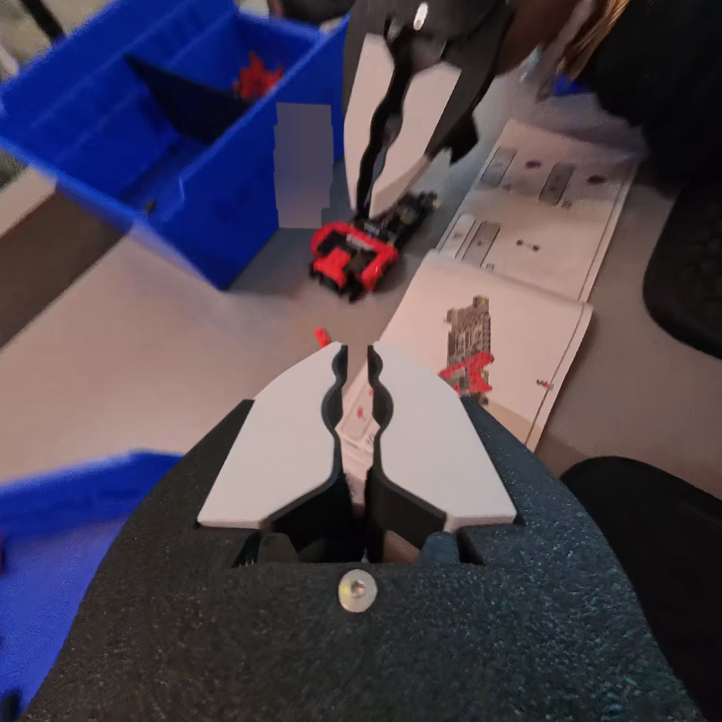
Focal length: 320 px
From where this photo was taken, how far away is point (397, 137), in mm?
~205mm

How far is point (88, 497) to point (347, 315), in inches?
~7.8in

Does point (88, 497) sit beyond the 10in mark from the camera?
no

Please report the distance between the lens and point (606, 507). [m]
~0.184m

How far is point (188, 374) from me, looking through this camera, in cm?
~25.9cm

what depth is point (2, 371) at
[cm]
~27.5cm

